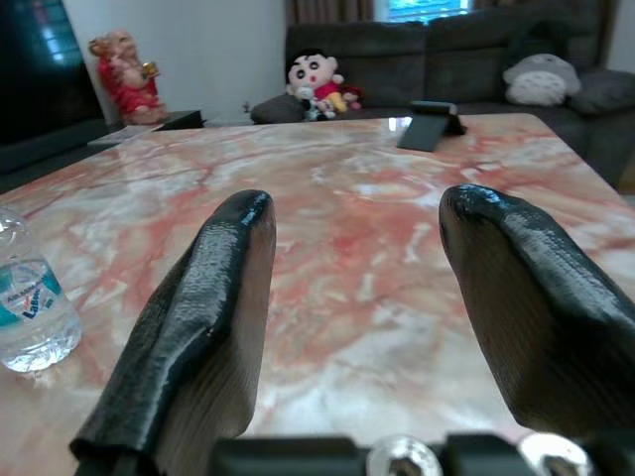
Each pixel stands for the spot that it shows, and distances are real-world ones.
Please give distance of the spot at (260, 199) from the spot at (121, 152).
Around 868mm.
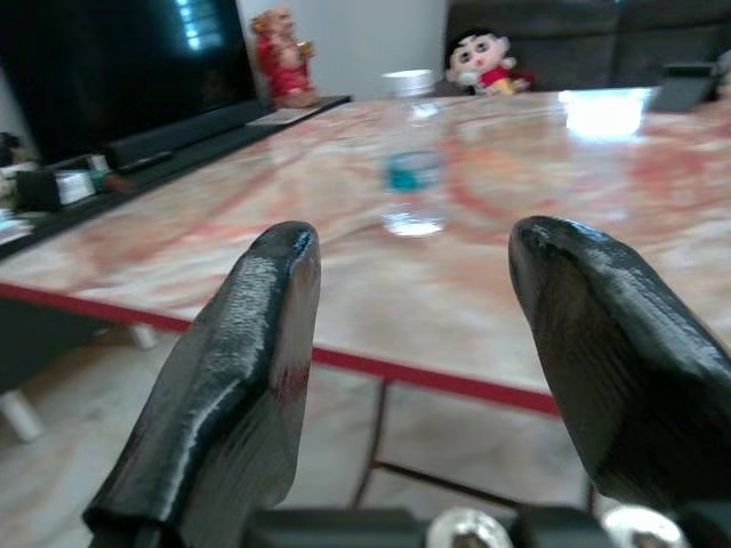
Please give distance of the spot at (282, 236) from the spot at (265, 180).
Around 569mm.
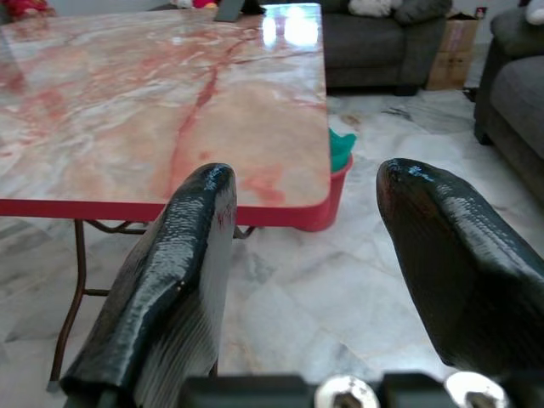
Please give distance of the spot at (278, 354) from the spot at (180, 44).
Around 740mm.
